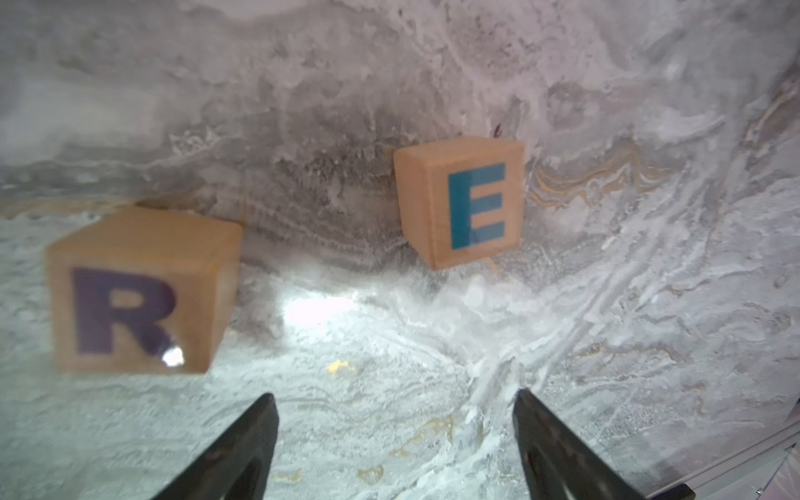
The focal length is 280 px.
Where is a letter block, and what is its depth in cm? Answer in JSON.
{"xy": [143, 273], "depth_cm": 6.1}
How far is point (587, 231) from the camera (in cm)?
13.0
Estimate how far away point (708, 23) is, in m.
0.109
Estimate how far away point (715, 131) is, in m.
0.130
